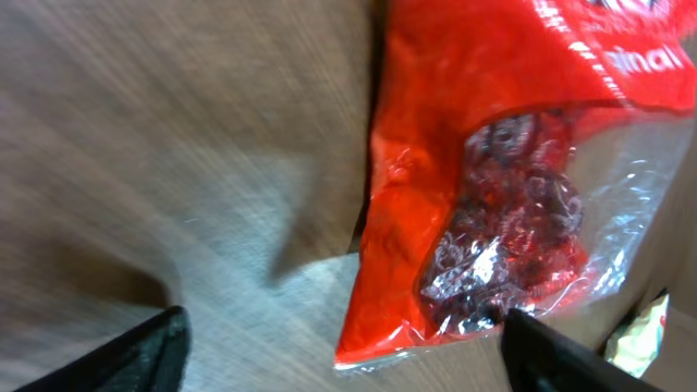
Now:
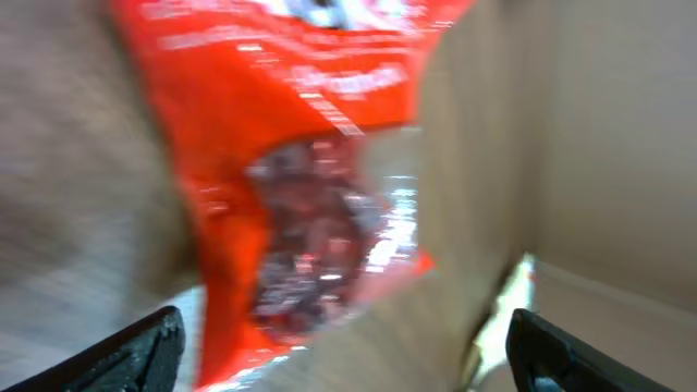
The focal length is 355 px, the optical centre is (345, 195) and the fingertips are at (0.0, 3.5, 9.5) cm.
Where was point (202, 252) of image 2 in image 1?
[370, 217]
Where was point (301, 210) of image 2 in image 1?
[500, 192]
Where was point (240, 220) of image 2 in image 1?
[419, 193]
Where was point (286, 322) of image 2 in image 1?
[446, 311]
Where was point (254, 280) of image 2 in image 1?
[427, 257]
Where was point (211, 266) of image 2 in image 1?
[376, 233]
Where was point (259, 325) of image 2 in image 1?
[421, 306]
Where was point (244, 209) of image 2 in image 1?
[429, 181]
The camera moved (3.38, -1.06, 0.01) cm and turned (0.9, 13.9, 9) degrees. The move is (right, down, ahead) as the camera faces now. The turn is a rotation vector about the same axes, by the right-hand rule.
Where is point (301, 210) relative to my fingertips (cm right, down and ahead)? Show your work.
In image 1: (500, 192)
Lens distortion: small
Corrected for the turn = (500, 192) rotated by (-0.9, -13.9, -9) degrees = (404, 182)
Parallax in x = 404 - 301 = 103 px
Pixels from centre = 404 - 345 = 59 px
Depth = (focal length × move right - pixels from centre × move ahead) / parallax = (355 × 3.38 - 59 × 0.01) / 103 = (1199.9 - 0.59) / 103 = 1199.31 / 103 = 11.6 cm
Right of the camera = (x - centre x) × depth / focal length = (301 - 345) × 11.6 / 355 = -1.4 cm
Down from the camera = (y - centre y) × depth / focal length = (210 - 195) × 11.6 / 355 = 0.5 cm
Offset = (right, down, depth) - fingertips = (-1.4, 0.5, 11.6) - (0.0, 3.5, 9.5) = (-1.4, -3.0, 2.1) cm
Between the fingers? no
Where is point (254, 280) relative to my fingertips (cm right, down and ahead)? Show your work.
In image 1: (427, 257)
Lens distortion: small
Corrected for the turn = (427, 257) rotated by (-0.9, -13.9, -9) degrees = (349, 254)
Parallax in x = 349 - 254 = 95 px
Pixels from centre = 349 - 345 = 4 px
Depth = (focal length × move right - pixels from centre × move ahead) / parallax = (355 × 3.38 - 4 × 0.01) / 95 = (1199.9 - 0.04) / 95 = 1199.86 / 95 = 12.6 cm
Right of the camera = (x - centre x) × depth / focal length = (254 - 345) × 12.6 / 355 = -3.2 cm
Down from the camera = (y - centre y) × depth / focal length = (280 - 195) × 12.6 / 355 = 3.0 cm
Offset = (right, down, depth) - fingertips = (-3.2, 3.0, 12.6) - (0.0, 3.5, 9.5) = (-3.2, -0.5, 3.1) cm
Between the fingers? no
